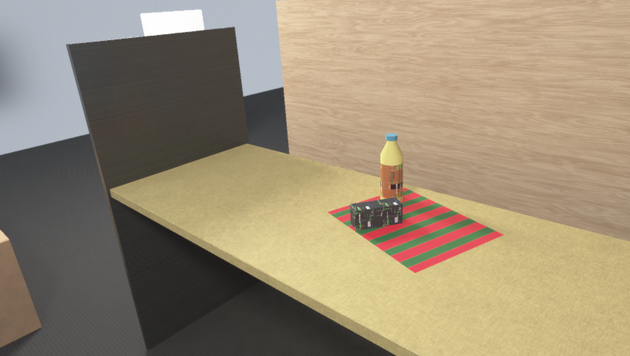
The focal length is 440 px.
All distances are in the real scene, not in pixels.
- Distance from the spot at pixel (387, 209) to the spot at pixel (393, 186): 130 millimetres
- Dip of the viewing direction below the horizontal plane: 22 degrees
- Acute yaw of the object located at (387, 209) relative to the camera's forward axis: 80 degrees
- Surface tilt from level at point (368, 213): 90 degrees
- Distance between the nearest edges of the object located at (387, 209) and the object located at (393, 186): 74 millimetres
